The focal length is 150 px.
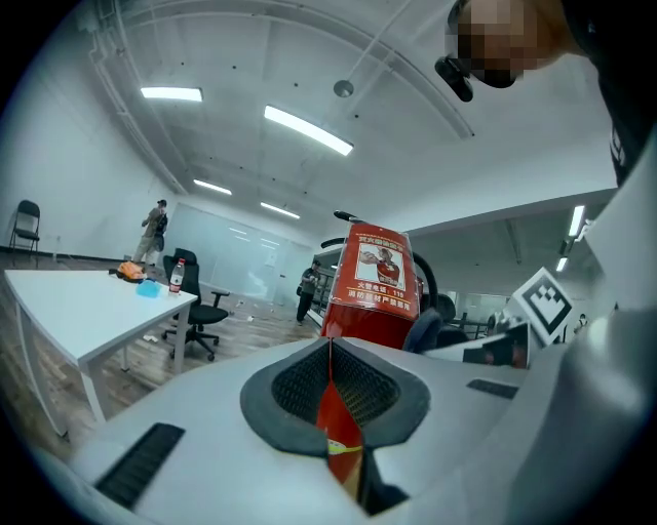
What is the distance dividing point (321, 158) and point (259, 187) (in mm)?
2608

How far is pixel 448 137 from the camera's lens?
1.676m

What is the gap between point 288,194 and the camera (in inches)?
188.50

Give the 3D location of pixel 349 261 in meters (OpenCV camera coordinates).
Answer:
(0.023, 0.000, 0.179)

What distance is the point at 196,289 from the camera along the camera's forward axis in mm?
1571

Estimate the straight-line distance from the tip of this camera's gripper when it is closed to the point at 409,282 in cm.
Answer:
10.1

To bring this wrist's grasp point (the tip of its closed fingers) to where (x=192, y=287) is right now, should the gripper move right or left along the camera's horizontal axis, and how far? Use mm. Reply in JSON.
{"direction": "left", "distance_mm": 1679}

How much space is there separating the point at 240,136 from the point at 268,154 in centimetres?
78.7

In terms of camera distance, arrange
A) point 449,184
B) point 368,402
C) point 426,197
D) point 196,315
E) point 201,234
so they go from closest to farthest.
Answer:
point 368,402 < point 196,315 < point 449,184 < point 426,197 < point 201,234

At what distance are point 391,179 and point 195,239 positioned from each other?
19.271 feet

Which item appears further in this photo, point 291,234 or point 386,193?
point 291,234

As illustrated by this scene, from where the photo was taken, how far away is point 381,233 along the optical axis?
0.203 meters

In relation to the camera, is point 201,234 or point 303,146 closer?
point 303,146

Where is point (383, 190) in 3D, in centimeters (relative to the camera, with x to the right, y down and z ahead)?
(114.5, -153.1, 303.6)

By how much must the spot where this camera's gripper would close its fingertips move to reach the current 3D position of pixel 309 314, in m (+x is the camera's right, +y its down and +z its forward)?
(-0.620, 1.555, 4.503)

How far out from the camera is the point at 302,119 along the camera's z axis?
57.06 inches

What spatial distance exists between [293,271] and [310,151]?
148.72 inches

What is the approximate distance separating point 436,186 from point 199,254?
6254 mm

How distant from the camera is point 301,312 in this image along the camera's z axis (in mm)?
3723

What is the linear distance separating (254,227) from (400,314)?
567.5 cm

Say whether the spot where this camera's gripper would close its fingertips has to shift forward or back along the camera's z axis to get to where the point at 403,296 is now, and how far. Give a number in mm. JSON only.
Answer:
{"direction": "forward", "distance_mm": 41}

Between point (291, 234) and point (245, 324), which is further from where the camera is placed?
point (291, 234)

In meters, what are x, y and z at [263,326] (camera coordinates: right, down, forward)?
(-1.255, 1.230, 2.702)

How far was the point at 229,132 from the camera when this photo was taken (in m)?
2.568

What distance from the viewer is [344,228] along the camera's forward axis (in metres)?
4.278

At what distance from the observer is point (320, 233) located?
19.395ft

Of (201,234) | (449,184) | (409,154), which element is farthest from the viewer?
(201,234)
